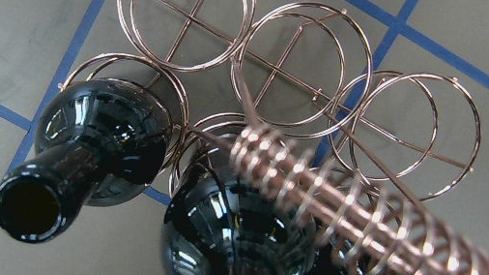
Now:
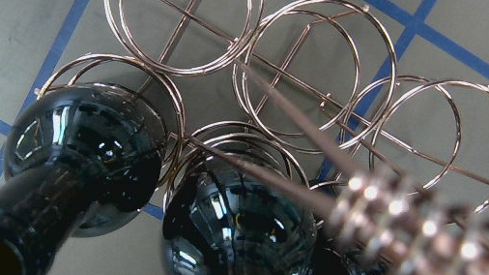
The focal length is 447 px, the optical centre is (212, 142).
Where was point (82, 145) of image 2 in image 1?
[101, 126]
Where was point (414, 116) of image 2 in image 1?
[398, 109]
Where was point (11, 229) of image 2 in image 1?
[51, 179]
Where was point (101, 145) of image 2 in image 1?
[117, 127]
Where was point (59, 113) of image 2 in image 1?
[80, 102]
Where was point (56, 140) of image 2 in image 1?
[78, 122]
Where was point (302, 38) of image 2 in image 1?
[295, 38]
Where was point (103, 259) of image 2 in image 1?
[114, 244]
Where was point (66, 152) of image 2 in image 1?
[87, 131]
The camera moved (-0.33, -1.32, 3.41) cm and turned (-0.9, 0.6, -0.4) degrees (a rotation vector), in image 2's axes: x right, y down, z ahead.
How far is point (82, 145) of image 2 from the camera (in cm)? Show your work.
Match in image 1: (101, 126)
Lens distortion: small
With the camera's turn undone = (101, 126) rotated by (0.9, -0.6, 0.4) degrees = (96, 118)
Parallax in y = 118 − 145 = -27 px
Pixels from centre = 118 − 142 = -24 px
Depth = (focal length × move down − pixels from centre × move ahead) ÷ parallax = (447 × (-1.32) − (-24) × 3.41) ÷ (-27) = (-590.04 − (-81.84)) ÷ (-27) = -508.2 ÷ (-27) = 18.8 cm
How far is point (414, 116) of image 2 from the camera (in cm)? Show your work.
Match in image 1: (398, 109)
Lens distortion: small
With the camera's turn undone = (398, 109) rotated by (0.9, -0.6, 0.4) degrees = (393, 103)
Parallax in x = 393 − 414 = -21 px
Pixels from centre = 393 − 212 = 181 px
Depth = (focal length × move right − pixels from centre × move ahead) ÷ parallax = (447 × (-0.33) − 181 × 3.41) ÷ (-21) = (-147.51 − 617.21) ÷ (-21) = -764.72 ÷ (-21) = 36.4 cm
